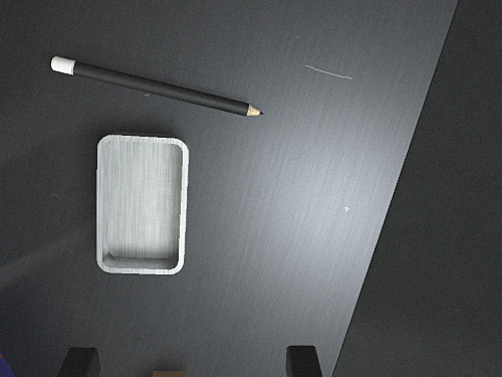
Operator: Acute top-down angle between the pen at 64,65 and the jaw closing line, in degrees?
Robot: about 14°
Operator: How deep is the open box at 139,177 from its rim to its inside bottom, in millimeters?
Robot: about 17 millimetres
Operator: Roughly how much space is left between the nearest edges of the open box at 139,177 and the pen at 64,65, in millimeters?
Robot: about 20 millimetres
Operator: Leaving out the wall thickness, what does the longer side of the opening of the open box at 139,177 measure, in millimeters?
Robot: about 75 millimetres
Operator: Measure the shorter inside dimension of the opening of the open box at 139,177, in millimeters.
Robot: about 44 millimetres
